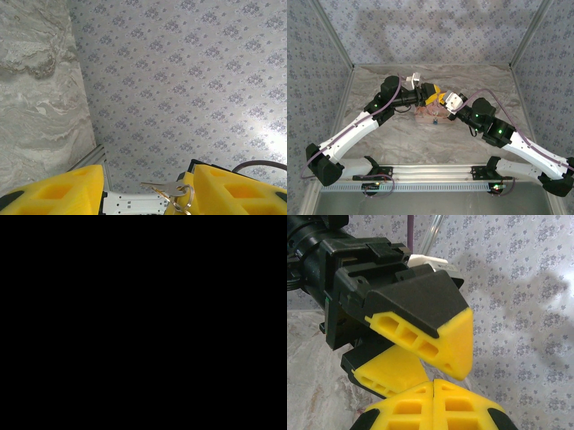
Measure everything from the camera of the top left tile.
What's the range from the camera to pixel (115, 48) in centimeters? Roughly is fine.
Answer:
67 centimetres.
Please tell me the depth of pixel (207, 167) as seen from the camera. Report lengths in centimeters. Roughly is fine.
Answer:
8 centimetres.
Can you measure pixel (207, 167) to pixel (59, 205) in centimeters? Roughly is fine.
Answer:
6 centimetres.
Estimate how far from the lens pixel (59, 205) is. Report lengths in centimeters. Roughly is fine.
Answer:
6 centimetres.
Where along the depth axis is pixel (121, 105), counting from the camera in centimeters? Roughly is fine.
Answer:
71 centimetres.
Estimate the distance from the camera to pixel (40, 120). Report lengths in centimeters. Roughly is fine.
Answer:
46 centimetres.
